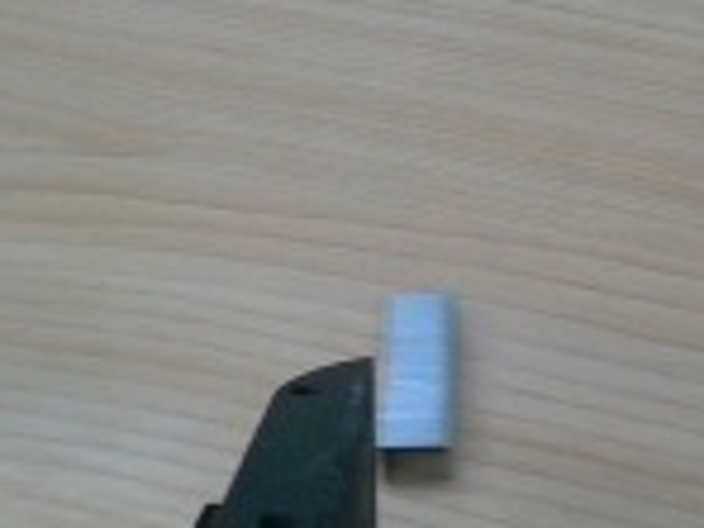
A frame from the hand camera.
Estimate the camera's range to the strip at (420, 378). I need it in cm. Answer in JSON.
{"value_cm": 17.8}

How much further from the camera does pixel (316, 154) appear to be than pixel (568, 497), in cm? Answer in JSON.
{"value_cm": 7.6}

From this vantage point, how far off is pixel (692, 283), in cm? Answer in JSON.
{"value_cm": 19.8}

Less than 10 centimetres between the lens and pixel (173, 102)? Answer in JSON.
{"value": false}

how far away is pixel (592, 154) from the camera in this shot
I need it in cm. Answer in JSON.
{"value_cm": 23.0}

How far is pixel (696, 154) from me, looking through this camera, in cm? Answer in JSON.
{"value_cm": 22.5}

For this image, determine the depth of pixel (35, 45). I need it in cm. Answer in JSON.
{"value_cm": 29.5}

